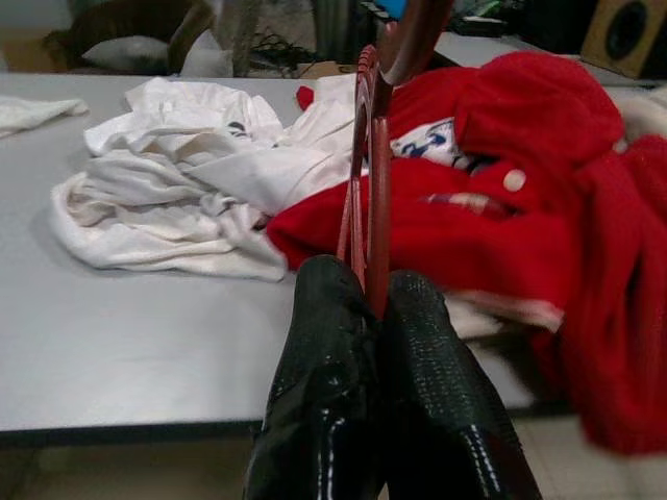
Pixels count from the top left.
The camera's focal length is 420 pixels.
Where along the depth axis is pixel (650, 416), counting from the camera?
192mm.
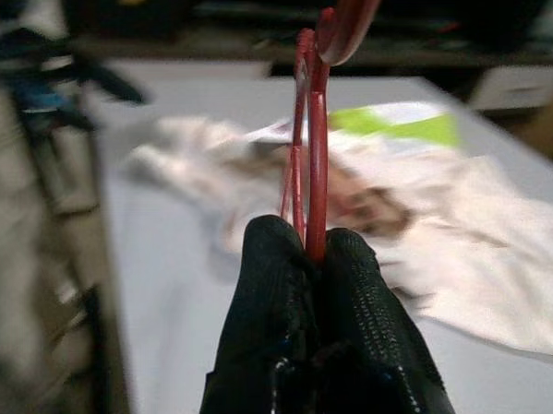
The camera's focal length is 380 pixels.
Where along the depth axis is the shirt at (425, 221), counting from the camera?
437mm.
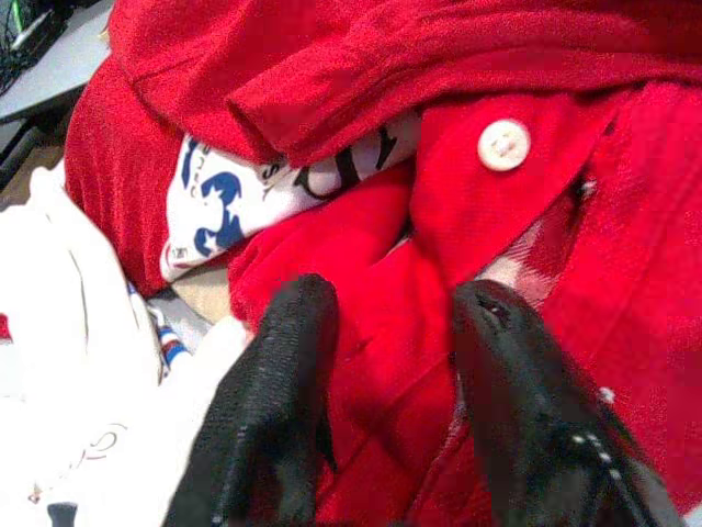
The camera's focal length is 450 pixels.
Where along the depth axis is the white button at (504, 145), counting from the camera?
97mm.
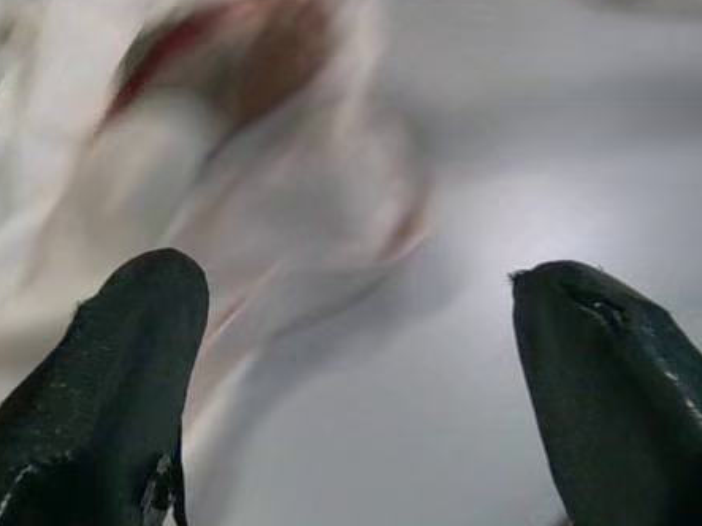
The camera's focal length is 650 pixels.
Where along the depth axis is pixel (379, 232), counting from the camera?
276mm.
